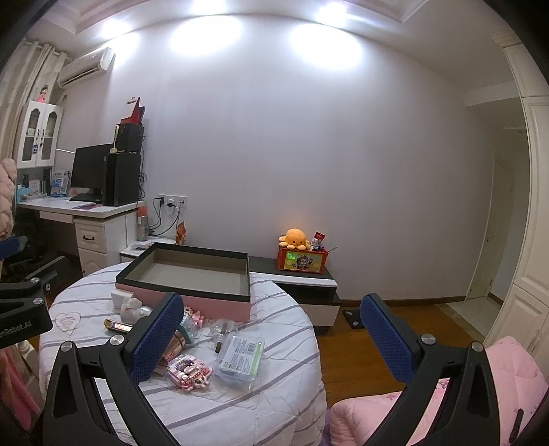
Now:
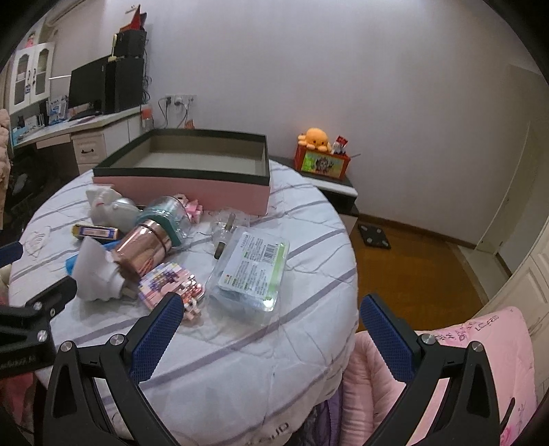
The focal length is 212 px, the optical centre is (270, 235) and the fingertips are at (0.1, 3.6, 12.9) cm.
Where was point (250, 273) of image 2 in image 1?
[239, 360]
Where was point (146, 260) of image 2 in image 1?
[170, 352]
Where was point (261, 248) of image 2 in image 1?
[245, 346]
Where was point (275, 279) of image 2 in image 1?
[255, 365]
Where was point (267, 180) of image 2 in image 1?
[248, 298]
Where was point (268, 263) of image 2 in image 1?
[251, 355]
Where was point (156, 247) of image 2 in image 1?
[176, 344]
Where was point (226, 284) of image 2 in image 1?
[225, 367]
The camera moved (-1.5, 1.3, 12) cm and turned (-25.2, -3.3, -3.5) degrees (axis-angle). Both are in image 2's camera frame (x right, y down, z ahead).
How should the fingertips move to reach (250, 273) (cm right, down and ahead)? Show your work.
Same point in image 1: (239, 360)
Lens distortion: too large to triangulate
Depth ~ 17.4 cm
Right of the camera = (x - centre x) * depth / focal length = (250 - 270) * 17.4 / 212 = -1.6 cm
Down from the camera = (y - centre y) * depth / focal length = (273 - 235) * 17.4 / 212 = 3.1 cm
From the fingertips = (right, down, depth) - fingertips = (-1.6, 3.1, 17.4) - (0.1, 3.6, 12.9) = (-1.7, -0.5, 4.5) cm
Would closing now pinch that exact spot? no
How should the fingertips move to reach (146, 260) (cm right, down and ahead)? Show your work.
Same point in image 1: (170, 352)
Lens distortion: too large to triangulate
Depth ~ 16.9 cm
Right of the camera ~ -11.3 cm
Down from the camera ~ 2.3 cm
From the fingertips = (right, down, depth) - fingertips = (-11.3, 2.3, 16.9) - (0.1, 3.6, 12.9) = (-11.4, -1.3, 4.0) cm
Would closing now pinch that exact spot? no
